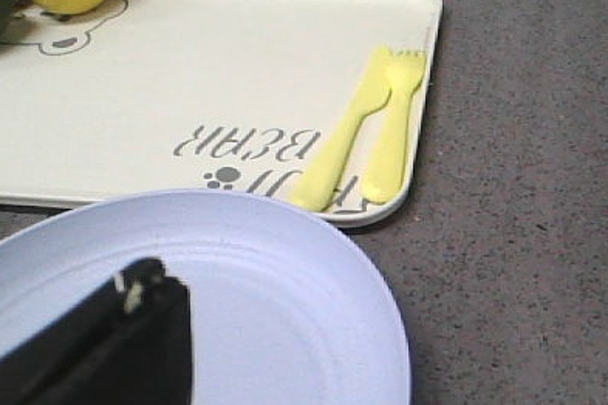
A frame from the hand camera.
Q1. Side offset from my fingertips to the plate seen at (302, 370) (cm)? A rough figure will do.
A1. left: 5cm

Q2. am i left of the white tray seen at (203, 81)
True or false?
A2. false

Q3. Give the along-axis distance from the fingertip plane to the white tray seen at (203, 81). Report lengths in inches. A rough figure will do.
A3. about 15in

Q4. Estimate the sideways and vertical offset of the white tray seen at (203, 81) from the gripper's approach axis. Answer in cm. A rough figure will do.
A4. left: 15cm, down: 10cm

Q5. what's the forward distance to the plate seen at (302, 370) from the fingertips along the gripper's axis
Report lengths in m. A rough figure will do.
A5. about 0.17m

